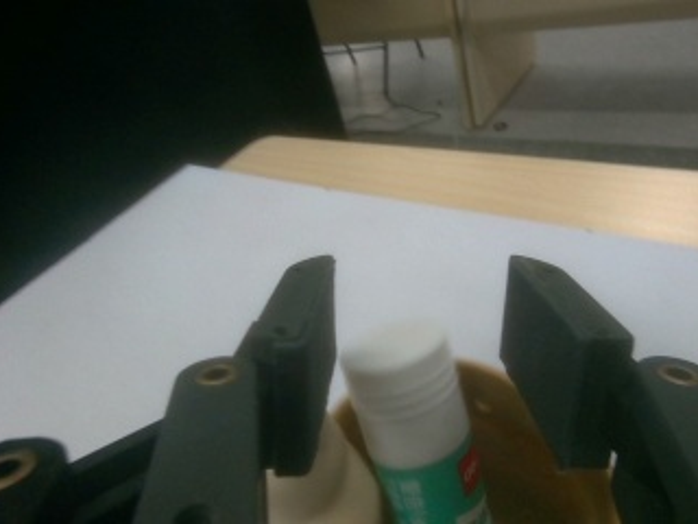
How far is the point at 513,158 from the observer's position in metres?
0.370

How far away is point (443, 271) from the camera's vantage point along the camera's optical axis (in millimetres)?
272

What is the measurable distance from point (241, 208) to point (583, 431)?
0.359 metres

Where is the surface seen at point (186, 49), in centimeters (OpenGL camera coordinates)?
(-29.9, 39.4, -89.4)

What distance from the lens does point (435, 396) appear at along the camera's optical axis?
0.110 meters

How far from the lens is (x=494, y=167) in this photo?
1.209 feet

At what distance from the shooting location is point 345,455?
4.29 inches

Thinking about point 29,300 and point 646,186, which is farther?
point 29,300

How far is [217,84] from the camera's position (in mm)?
959

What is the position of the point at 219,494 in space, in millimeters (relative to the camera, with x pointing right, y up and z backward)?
(-13, -24, -49)

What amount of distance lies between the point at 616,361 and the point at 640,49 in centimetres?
225.9

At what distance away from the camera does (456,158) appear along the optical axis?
394 mm

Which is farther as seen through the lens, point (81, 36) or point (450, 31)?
point (450, 31)

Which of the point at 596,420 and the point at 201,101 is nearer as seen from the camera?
the point at 596,420

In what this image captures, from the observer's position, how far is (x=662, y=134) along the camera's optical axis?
1.387m

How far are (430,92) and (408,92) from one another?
0.366 feet

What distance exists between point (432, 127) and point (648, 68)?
0.829m
